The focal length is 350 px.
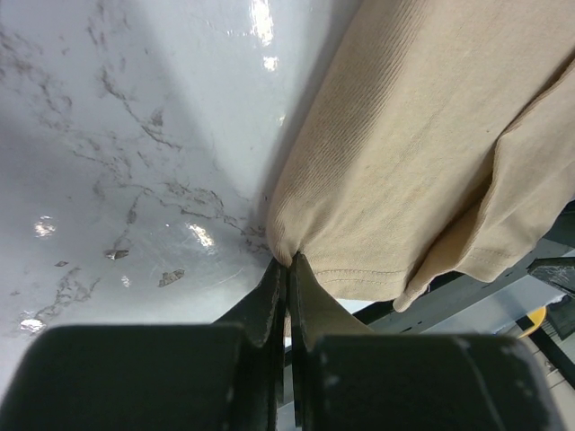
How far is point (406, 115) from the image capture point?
11.0 cm

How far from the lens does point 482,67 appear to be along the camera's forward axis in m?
0.108

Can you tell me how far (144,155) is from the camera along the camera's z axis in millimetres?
85

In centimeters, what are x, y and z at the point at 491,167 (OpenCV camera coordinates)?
(8.8, -2.2, 15.4)

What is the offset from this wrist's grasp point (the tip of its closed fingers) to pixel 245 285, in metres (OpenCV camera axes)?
(-0.019, 0.011, 0.005)

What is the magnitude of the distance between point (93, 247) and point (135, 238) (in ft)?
0.037

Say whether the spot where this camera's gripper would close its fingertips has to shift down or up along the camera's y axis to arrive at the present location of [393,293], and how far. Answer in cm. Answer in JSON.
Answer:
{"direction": "down", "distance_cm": 2.4}

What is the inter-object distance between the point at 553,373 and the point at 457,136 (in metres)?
4.420

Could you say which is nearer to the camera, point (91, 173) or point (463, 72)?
point (91, 173)

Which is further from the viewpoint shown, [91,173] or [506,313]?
[506,313]

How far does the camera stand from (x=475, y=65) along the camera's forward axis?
10.6cm

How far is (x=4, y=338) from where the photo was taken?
11.3cm

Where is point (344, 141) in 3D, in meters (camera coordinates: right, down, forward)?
(0.015, -0.022, 0.102)

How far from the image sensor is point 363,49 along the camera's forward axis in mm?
85

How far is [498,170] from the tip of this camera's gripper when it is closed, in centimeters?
9.9

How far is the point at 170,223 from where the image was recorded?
0.348 ft

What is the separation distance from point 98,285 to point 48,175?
0.048 meters

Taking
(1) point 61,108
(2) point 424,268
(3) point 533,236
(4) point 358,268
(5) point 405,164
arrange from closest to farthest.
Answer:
1. (1) point 61,108
2. (5) point 405,164
3. (4) point 358,268
4. (2) point 424,268
5. (3) point 533,236

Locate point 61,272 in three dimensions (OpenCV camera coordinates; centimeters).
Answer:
(-6.8, 1.6, 10.2)

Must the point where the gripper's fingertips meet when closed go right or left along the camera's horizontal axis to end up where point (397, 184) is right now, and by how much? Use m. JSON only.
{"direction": "right", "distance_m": 0.042}

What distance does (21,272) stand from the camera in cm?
9.6

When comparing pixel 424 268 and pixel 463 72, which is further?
pixel 424 268

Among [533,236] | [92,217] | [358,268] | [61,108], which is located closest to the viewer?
[61,108]

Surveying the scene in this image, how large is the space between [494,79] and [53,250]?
143 mm

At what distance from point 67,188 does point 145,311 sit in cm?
6.9

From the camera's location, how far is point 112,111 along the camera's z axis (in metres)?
0.074
